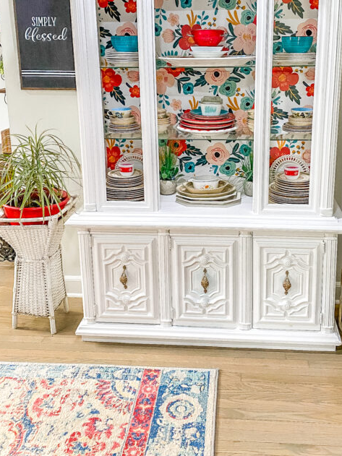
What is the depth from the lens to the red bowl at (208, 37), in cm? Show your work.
Edge pixels: (192, 34), (224, 34)
True span parallel to the image plane ~ 16.5 cm
Span in the image = 224 - 192 = 32 px
Focal length ~ 510 px
Distance = focal length * true span / span in the image = 510 * 16.5 / 32 = 263.0 cm
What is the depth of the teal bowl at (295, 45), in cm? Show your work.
Edge pixels: (281, 43), (312, 43)
True span parallel to the image plane ~ 14.8 cm
Span in the image = 312 - 281 = 31 px
Distance = focal length * true span / span in the image = 510 * 14.8 / 31 = 243.5 cm
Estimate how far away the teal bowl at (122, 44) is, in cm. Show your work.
Edge pixels: (111, 43), (138, 43)
True span parallel to the image plane ~ 13.4 cm
Span in the image = 138 - 111 = 27 px
Distance = focal length * true span / span in the image = 510 * 13.4 / 27 = 253.1 cm
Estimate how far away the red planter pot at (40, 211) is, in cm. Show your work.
Edge pixels: (3, 215), (70, 198)
True span parallel to the image plane ~ 36.7 cm
Span in the image = sqrt((70 - 3)**2 + (215 - 198)**2) = 69 px
Distance = focal length * true span / span in the image = 510 * 36.7 / 69 = 271.3 cm
